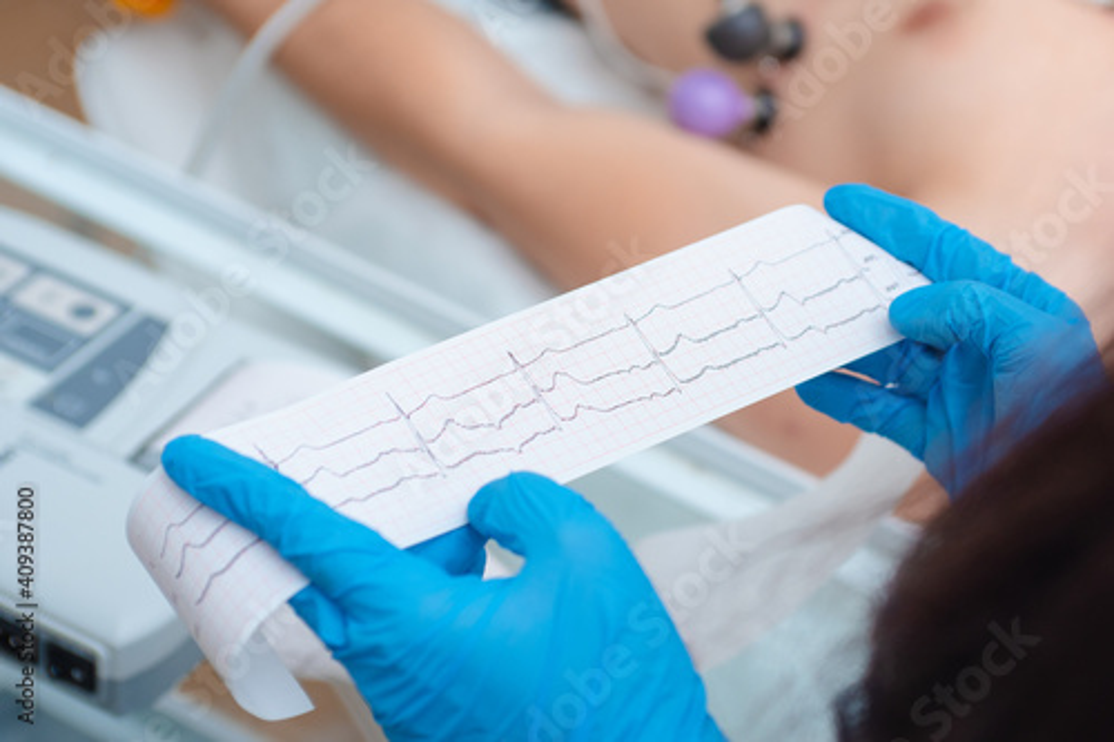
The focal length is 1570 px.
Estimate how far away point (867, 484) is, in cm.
58.3
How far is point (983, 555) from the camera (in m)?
0.397
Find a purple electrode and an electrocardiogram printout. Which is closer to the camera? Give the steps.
Purple electrode: at (709, 103), depth ≈ 78.4 cm
Electrocardiogram printout: at (522, 408), depth ≈ 45.6 cm
Comparison: 45.6 < 78.4
Closer: electrocardiogram printout
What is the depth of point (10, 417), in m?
0.524
